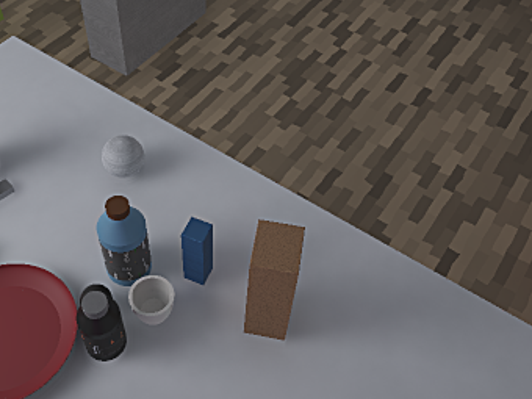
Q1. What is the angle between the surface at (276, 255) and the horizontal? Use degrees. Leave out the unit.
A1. 0

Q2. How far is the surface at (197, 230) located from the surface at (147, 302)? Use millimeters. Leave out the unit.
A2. 135

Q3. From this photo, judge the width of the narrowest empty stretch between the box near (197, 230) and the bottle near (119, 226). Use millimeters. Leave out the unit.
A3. 48

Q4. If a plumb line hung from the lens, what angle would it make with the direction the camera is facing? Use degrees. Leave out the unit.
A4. 37

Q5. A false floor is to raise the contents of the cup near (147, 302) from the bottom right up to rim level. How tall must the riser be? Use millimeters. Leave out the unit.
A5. 41

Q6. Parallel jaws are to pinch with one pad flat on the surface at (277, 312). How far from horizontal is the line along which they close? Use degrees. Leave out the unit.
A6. 0

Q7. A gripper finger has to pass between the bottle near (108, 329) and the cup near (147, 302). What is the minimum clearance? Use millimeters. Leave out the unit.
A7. 18

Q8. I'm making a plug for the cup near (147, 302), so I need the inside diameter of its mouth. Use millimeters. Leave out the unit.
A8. 51

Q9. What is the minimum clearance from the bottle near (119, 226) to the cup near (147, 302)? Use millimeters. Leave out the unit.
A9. 18

